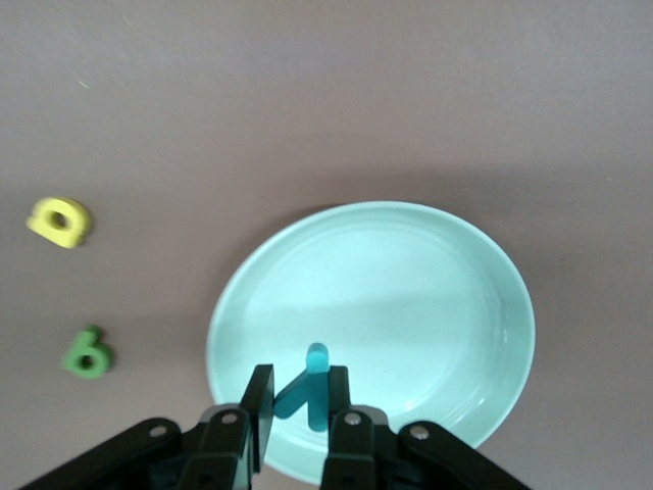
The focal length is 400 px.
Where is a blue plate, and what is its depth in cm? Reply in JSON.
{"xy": [415, 303], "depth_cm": 25.3}
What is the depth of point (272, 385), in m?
0.156
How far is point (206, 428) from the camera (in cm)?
11.2
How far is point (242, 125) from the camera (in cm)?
21.7
